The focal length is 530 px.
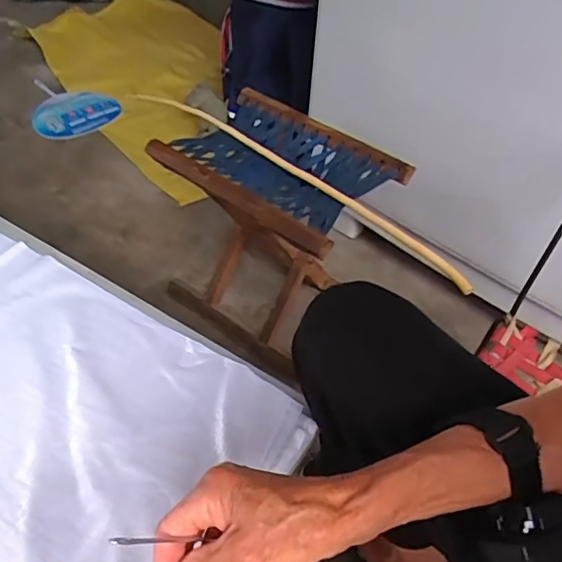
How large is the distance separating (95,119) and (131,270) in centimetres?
43.9

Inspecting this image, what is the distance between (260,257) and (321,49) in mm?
356

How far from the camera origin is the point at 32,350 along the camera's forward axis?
0.563m

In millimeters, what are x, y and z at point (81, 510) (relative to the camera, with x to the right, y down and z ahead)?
(-179, 206, 454)

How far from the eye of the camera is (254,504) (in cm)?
28.1

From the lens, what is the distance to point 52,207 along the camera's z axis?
42.92 inches

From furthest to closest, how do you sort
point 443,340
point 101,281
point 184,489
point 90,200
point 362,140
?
point 90,200 → point 362,140 → point 101,281 → point 184,489 → point 443,340

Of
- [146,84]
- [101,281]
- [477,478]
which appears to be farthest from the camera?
[146,84]

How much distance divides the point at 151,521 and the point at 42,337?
0.798 feet

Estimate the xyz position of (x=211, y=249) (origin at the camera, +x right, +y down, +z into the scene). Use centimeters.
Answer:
(-13.5, -5.7, 104.1)

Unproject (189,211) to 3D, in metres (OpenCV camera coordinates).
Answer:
(-0.183, -0.134, 1.085)

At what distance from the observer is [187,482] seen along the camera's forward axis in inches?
18.93

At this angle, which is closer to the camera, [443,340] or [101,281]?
[443,340]

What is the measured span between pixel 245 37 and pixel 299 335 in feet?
2.249

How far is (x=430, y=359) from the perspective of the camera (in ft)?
1.369

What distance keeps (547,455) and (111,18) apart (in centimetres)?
139.0

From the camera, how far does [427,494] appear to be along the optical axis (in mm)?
299

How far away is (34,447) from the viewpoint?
1.602ft

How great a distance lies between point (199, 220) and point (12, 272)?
0.483 meters

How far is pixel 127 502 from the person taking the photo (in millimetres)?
461

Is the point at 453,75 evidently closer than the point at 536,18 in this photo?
No

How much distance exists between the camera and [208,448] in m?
0.504

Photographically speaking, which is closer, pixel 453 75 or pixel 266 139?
pixel 453 75
